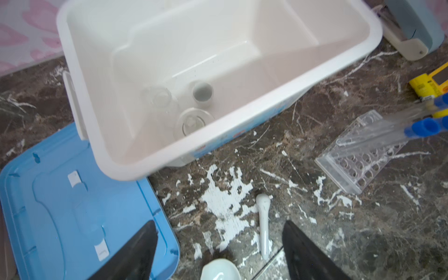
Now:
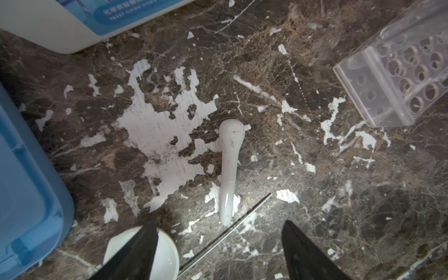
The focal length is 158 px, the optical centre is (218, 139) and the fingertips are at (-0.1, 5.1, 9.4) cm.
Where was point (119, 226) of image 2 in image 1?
[202, 261]
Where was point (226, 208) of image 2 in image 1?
[265, 248]
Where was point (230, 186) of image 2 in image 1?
[265, 234]
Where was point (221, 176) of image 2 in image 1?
[259, 227]
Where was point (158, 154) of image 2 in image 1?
[223, 215]
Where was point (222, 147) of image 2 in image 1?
[259, 210]
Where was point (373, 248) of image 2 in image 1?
[370, 279]
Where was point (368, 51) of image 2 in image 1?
[326, 157]
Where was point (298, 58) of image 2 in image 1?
[293, 156]
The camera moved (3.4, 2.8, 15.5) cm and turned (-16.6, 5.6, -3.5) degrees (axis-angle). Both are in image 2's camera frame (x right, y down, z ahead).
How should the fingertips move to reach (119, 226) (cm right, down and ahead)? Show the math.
Same point in image 1: (202, 261)
Lens distortion: small
Without the rotation = (202, 261) rotated by (16.6, -5.6, 3.5) degrees = (185, 200)
Shift in x = 185 - 119 = 66 px
Pixels from centre = 185 - 218 = -33 px
Depth = (focal length * move right - pixels from centre * move ahead) / shift = (158 * 3.4 - (-33) * 15.5) / 66 = (537.2 - (-511.5)) / 66 = 1048.7 / 66 = 15.9 cm
Right of the camera: about -10.0 cm
Down from the camera: about 8.2 cm
Offset = (right, down, depth) - fingertips = (-10.0, 8.2, 15.9) - (-0.1, 5.1, 9.4) = (-9.9, 3.1, 6.5) cm
Between the fingers? no
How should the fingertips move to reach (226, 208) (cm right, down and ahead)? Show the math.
Same point in image 1: (265, 248)
Lens distortion: small, but non-square pixels can throw off triangulation
Depth by eye: about 15.3 cm
Right of the camera: about 0.8 cm
Down from the camera: about 6.2 cm
Offset = (right, down, depth) - fingertips = (0.8, 6.2, 15.3) - (-0.1, 5.1, 9.4) = (0.9, 1.1, 5.9) cm
Between the fingers? no
